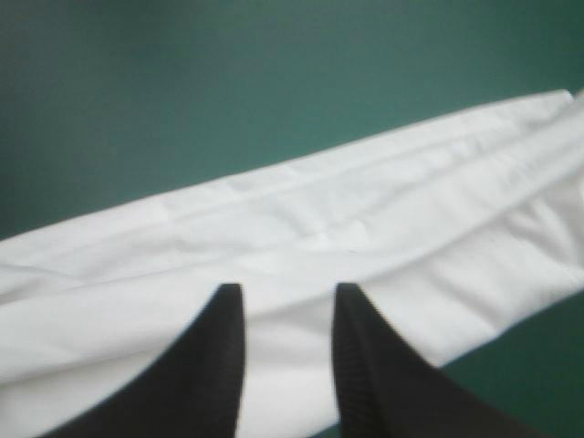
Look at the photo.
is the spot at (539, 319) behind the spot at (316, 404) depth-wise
yes
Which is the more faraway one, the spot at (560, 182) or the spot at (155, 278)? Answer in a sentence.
I think the spot at (560, 182).
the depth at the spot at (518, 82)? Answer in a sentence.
The spot at (518, 82) sits about 0.401 m away.
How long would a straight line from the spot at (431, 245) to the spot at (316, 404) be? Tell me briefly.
~0.134 m
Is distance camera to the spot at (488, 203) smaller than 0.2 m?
no
